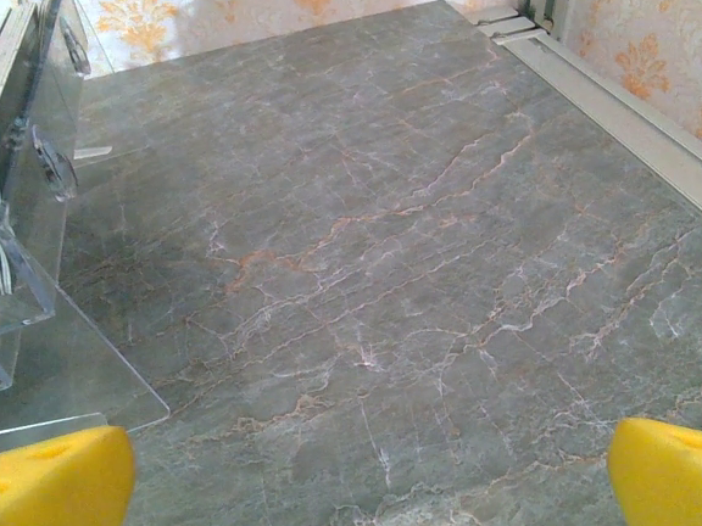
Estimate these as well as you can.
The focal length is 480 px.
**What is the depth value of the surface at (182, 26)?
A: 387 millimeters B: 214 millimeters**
A

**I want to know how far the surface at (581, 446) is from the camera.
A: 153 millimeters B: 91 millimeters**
A

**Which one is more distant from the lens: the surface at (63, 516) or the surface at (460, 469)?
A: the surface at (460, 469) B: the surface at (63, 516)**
A

